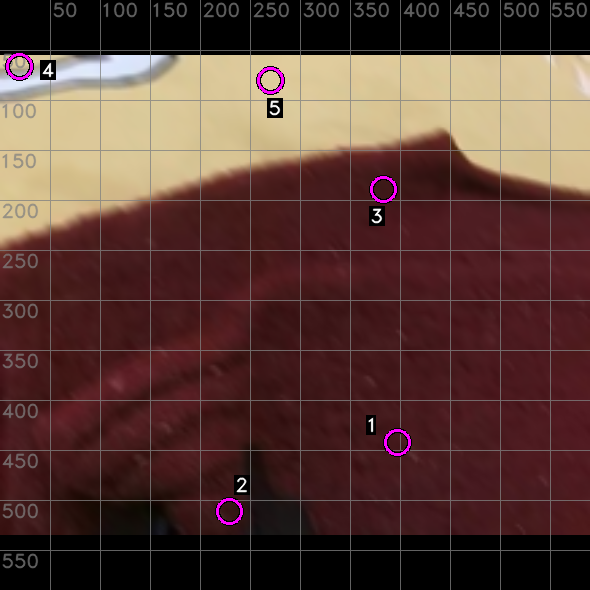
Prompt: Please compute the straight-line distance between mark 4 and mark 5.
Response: 136 mm

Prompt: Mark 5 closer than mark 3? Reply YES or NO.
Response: NO

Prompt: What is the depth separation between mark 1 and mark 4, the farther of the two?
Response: 73 mm

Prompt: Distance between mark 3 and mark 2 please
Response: 119 mm

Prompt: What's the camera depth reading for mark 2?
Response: 95 mm

